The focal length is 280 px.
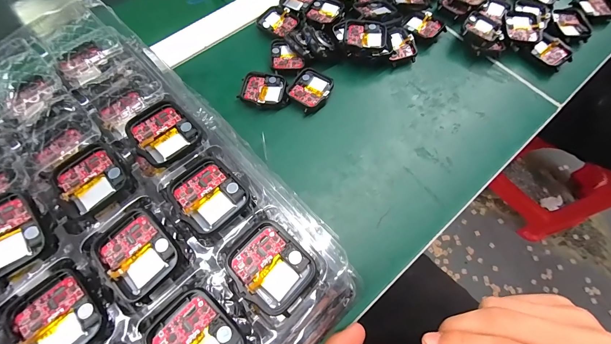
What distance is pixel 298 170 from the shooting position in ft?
0.832

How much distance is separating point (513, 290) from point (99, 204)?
43.99 inches

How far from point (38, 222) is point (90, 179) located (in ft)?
0.110

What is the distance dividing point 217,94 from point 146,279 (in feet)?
0.621

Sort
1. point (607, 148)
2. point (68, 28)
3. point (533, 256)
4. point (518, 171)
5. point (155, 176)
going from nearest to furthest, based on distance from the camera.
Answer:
1. point (155, 176)
2. point (68, 28)
3. point (607, 148)
4. point (533, 256)
5. point (518, 171)

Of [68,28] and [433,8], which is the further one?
[433,8]

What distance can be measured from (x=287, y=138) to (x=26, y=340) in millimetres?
212

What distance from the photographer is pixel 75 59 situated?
0.210 m

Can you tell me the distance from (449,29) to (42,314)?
1.393 ft

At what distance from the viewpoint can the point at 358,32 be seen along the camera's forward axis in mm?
286

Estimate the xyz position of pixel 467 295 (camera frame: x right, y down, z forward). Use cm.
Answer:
(19.1, 14.6, 33.2)

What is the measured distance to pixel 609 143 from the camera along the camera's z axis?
1.743 feet

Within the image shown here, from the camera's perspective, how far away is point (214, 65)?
0.298 metres

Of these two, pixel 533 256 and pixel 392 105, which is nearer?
pixel 392 105

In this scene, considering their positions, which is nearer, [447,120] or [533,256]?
[447,120]

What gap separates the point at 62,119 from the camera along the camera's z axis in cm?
19.2

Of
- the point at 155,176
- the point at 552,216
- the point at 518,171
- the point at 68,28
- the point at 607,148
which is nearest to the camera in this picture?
the point at 155,176

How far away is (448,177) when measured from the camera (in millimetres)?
254

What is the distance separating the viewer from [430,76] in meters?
0.298

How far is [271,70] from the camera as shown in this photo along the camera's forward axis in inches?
11.33

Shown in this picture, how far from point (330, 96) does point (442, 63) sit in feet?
0.441

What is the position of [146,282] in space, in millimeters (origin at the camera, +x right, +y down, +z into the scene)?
(-87, 60, 152)

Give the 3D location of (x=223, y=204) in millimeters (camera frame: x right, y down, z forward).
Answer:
(-49, 19, 168)
